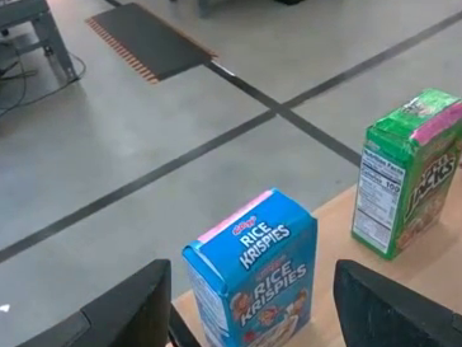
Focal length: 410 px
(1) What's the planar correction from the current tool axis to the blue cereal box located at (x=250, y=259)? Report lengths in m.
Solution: right 0.006, down 0.047
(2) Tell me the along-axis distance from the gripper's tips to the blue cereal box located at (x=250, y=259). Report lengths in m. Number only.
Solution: 0.104
